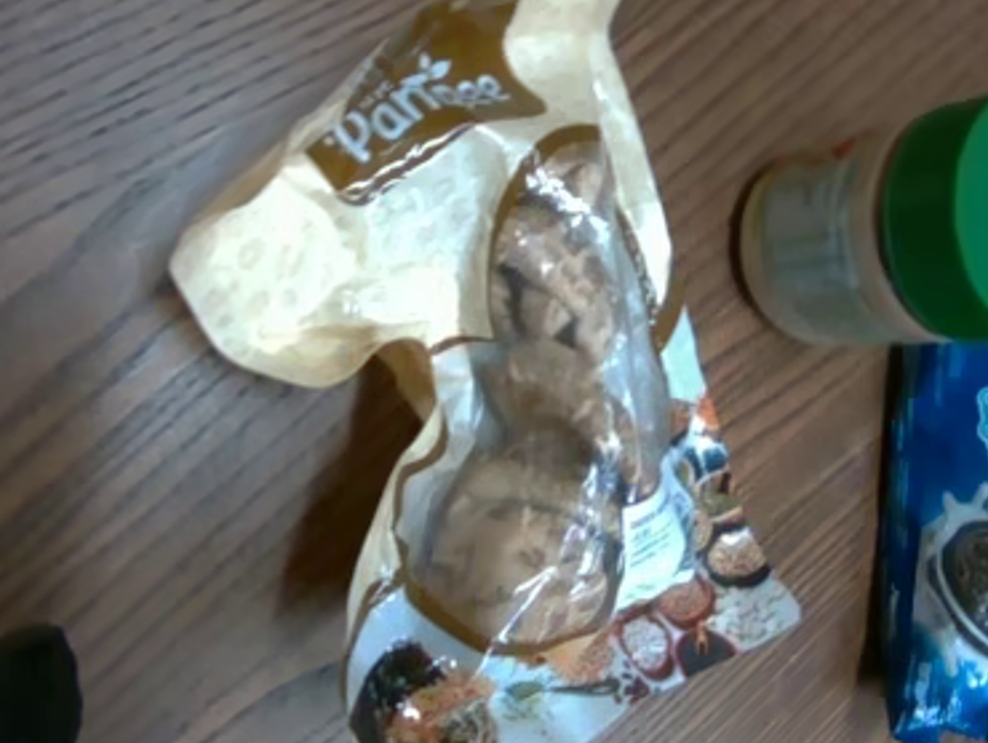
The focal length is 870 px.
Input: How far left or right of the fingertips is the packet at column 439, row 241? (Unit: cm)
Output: Approximately 1.9 centimetres left.
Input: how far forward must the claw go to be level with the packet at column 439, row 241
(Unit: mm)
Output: Approx. 132 millimetres.
